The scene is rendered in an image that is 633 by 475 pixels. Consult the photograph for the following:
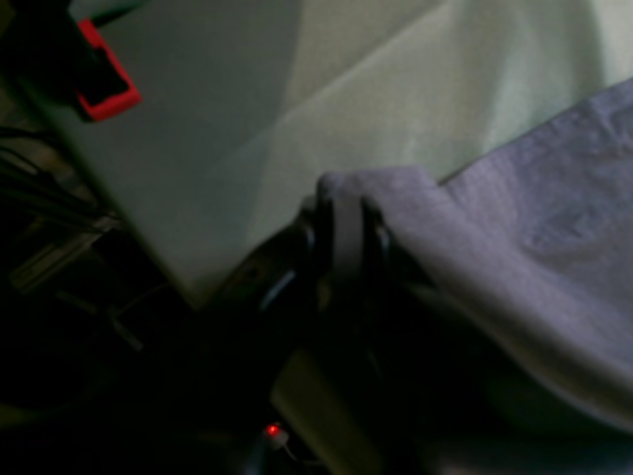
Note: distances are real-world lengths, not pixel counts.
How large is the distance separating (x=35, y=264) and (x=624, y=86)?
3.546 feet

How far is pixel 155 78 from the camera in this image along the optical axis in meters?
0.205

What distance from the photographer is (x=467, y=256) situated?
0.182 metres

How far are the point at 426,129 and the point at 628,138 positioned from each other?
5.45 inches

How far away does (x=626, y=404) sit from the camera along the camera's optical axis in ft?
0.583

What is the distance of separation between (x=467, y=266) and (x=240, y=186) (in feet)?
0.415

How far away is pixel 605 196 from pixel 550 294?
81 mm

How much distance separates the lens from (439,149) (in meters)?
0.213

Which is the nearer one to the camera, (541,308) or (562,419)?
(562,419)

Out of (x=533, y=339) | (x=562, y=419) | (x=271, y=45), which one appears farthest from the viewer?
(x=271, y=45)

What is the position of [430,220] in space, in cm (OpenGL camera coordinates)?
(6.0, 0.9, -18.5)

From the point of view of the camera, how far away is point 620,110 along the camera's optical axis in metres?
0.230

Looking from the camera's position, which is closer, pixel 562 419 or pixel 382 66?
pixel 562 419

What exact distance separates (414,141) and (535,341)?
128 millimetres

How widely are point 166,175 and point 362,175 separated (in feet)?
0.340

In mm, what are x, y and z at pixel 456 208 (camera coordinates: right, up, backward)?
(78, 16, -195)

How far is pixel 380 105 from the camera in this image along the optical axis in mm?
215

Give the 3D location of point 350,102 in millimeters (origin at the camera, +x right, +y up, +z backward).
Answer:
(20, 80, -214)

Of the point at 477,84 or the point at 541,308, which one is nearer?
the point at 541,308

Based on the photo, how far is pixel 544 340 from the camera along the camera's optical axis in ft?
0.584

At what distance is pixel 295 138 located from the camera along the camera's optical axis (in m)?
0.205

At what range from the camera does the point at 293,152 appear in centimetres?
20.3

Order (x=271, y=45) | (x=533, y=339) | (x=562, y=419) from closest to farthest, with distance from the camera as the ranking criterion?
(x=562, y=419) < (x=533, y=339) < (x=271, y=45)
